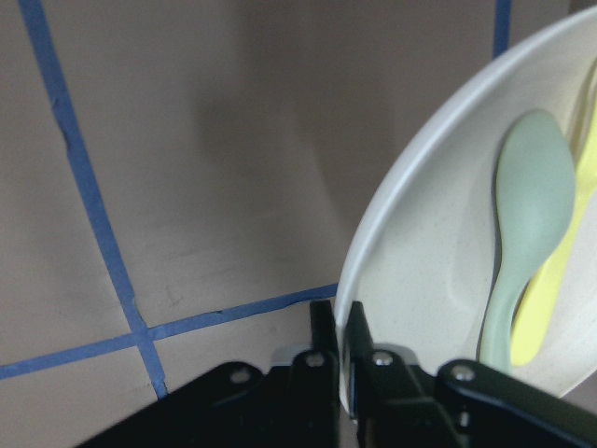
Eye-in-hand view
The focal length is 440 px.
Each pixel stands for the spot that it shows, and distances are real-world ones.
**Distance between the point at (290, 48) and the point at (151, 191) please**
It's about 10.8 centimeters.

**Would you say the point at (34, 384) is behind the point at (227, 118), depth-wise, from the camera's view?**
Yes

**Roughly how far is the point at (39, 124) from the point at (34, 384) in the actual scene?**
Approximately 16.4 centimeters.

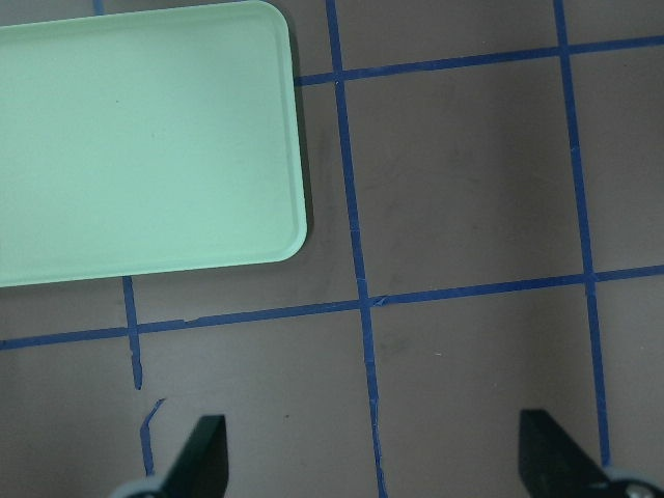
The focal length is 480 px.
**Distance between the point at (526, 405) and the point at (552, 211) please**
It's about 20.7 centimeters.

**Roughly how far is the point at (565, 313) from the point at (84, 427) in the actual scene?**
Approximately 52.5 centimeters.

